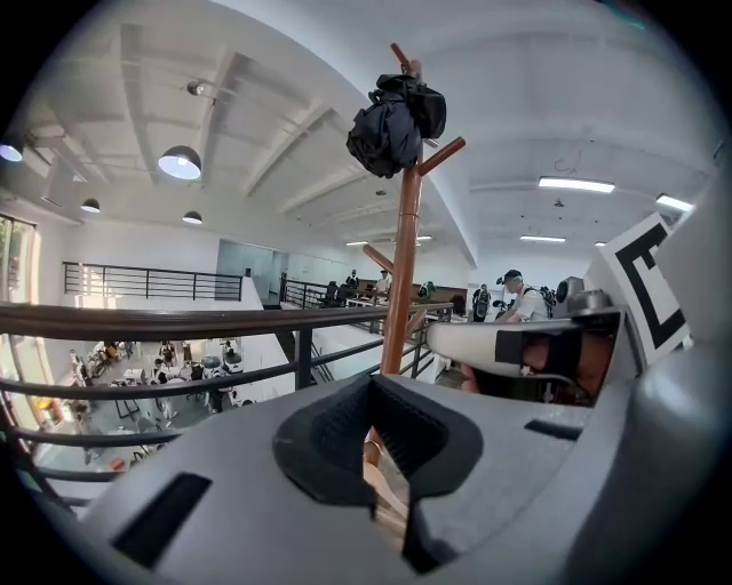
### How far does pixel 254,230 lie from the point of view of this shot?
4.85 m.

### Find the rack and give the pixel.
404,264

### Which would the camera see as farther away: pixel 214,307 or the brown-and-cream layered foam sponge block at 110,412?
Not found.

